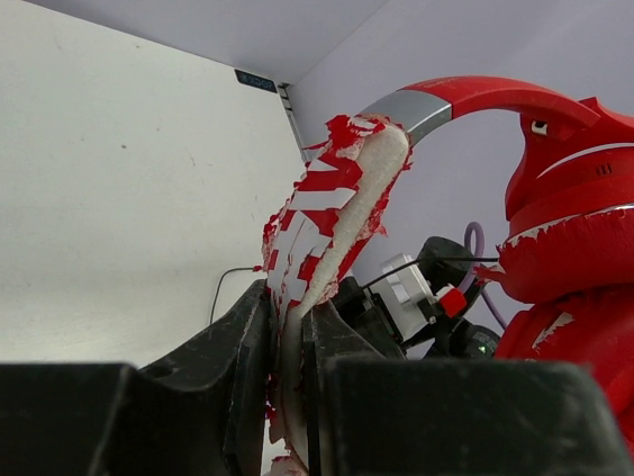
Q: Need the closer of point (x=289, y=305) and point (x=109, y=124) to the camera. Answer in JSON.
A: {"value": "point (x=289, y=305)"}
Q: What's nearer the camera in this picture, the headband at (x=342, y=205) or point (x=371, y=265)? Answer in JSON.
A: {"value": "headband at (x=342, y=205)"}
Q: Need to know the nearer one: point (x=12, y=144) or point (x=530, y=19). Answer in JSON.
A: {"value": "point (x=12, y=144)"}
